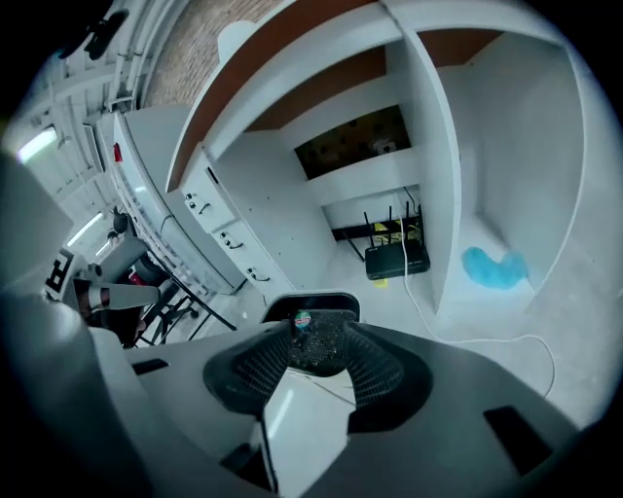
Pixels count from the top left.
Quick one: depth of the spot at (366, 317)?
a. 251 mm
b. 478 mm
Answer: b. 478 mm
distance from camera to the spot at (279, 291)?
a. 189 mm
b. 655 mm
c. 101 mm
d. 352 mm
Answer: b. 655 mm
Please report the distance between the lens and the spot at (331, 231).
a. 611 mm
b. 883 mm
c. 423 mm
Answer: b. 883 mm
